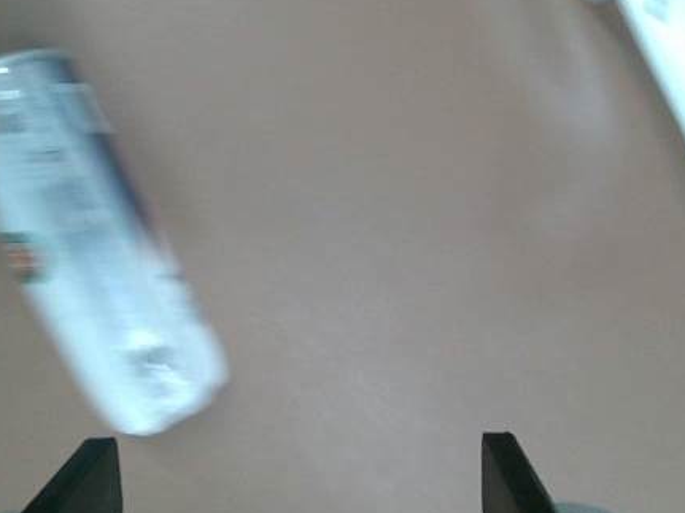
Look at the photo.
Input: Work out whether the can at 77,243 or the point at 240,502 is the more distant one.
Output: the point at 240,502
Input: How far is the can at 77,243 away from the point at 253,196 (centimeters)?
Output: 11.3cm
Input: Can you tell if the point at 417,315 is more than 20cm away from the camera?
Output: yes
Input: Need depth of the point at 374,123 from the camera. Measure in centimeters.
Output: 41.7cm
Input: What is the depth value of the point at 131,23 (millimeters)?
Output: 369mm
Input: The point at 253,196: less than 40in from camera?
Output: yes
